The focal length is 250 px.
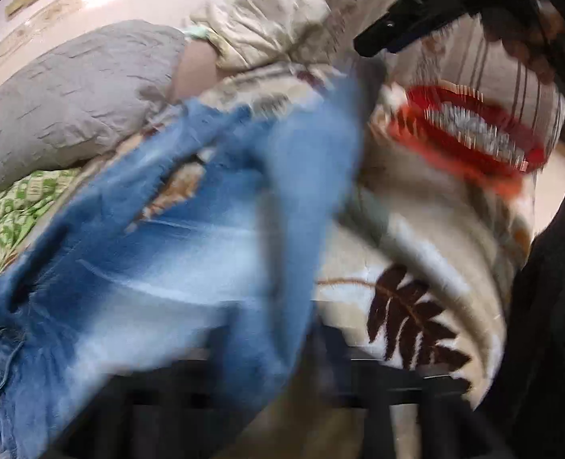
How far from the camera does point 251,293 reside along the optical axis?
0.477 feet

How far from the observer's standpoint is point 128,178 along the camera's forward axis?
0.263 metres

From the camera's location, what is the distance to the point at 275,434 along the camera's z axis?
9.3 cm

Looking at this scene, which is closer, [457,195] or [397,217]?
[397,217]

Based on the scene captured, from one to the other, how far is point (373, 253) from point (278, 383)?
0.101 m

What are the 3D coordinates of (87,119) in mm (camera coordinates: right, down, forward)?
(-357, -213, 316)

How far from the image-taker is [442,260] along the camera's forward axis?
130mm

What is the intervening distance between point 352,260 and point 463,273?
0.079 meters

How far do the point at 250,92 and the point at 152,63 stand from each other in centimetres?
24.3

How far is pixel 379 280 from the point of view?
144 mm

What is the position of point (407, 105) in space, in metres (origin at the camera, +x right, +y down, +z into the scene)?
(0.170, -0.171, 0.274)

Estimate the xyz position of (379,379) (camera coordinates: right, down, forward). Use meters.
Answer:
(0.034, 0.051, 0.069)

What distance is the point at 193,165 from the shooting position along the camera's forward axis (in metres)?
0.278

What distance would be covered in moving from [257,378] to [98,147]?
485mm

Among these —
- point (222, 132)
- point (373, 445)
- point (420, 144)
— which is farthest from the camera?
point (222, 132)

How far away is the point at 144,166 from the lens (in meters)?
0.283

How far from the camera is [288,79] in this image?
18.34 inches

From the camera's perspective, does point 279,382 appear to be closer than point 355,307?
Yes

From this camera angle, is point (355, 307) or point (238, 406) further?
point (355, 307)

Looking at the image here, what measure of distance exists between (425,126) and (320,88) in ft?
0.766

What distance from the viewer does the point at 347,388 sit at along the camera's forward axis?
0.068m

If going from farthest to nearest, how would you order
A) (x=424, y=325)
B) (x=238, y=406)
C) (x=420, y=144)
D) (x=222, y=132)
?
(x=222, y=132), (x=420, y=144), (x=424, y=325), (x=238, y=406)

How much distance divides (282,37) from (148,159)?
20.59 inches
